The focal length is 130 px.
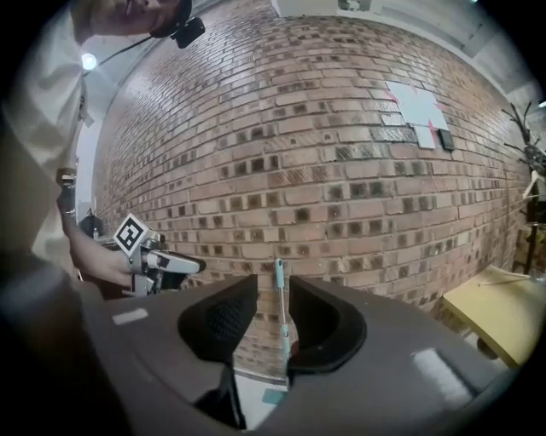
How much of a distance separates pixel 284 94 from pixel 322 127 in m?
0.21

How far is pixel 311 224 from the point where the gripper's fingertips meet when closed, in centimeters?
31.7

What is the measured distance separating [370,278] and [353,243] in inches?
6.06

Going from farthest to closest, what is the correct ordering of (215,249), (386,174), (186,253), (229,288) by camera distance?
(186,253) → (215,249) → (386,174) → (229,288)

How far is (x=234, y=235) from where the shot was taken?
1.527 feet

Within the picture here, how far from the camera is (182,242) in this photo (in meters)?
0.54

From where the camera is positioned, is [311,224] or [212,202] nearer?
[311,224]

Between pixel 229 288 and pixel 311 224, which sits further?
pixel 311 224

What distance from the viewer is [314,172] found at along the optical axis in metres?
0.39

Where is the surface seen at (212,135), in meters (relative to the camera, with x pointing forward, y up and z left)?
(0.469, 0.331, 0.262)

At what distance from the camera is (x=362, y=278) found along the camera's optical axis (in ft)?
1.19

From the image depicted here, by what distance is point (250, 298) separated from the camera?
0.09 m

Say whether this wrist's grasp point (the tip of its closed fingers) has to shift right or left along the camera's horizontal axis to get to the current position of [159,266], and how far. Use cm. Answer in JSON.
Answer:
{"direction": "left", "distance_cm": 20.1}

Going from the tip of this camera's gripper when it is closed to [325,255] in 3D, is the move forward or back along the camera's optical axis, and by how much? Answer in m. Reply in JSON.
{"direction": "forward", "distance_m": 0.284}

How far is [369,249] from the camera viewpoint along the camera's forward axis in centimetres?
35.4

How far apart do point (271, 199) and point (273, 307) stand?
0.42m

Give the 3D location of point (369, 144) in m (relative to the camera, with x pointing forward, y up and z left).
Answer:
(0.334, 0.227, -0.314)

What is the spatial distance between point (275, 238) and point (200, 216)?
327 millimetres

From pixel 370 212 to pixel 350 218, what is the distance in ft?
0.23

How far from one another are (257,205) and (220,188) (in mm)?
165

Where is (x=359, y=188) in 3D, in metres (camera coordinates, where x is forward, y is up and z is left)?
(0.355, 0.078, -0.267)

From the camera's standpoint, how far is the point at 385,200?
13.17 inches

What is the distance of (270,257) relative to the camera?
0.44 metres

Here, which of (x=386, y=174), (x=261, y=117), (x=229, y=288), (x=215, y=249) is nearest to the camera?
(x=229, y=288)

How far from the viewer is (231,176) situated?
0.45m

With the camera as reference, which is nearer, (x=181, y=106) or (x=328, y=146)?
(x=328, y=146)

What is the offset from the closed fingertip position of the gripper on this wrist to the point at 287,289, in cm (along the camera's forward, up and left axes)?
(32.0, -22.5, -5.9)
